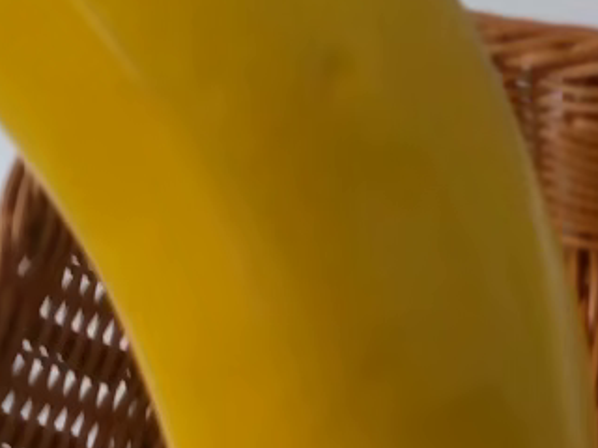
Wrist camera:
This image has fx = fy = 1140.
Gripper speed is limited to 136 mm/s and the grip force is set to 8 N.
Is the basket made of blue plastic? No, it's brown and woven, like wicker.
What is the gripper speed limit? 136 mm/s
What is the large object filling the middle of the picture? It looks like a yellow banana seen very close up.
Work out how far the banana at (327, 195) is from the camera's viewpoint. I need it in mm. 69 mm
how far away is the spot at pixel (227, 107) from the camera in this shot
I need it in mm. 67 mm
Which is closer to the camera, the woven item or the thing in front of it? The banana, in front of the basket.
